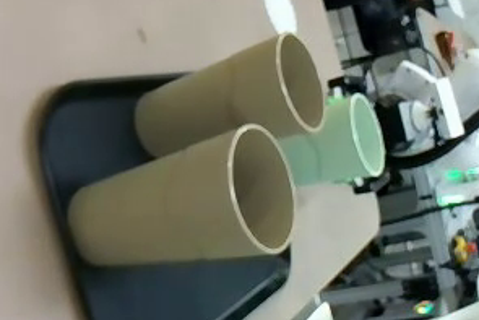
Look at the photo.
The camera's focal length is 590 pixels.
Q1. would the cup at (213, 200) be more than 4cm across
Yes or no?
A1. Yes

Q2. Longest visible extent of the cup at (213, 200)?
A2. Around 16.2cm

Q3. Distance of the black rounded-square tray from the lens?
A3. Around 46.2cm

Q4. Compute the depth of the cup at (213, 200) in camera coordinates.
A4. Around 34.9cm

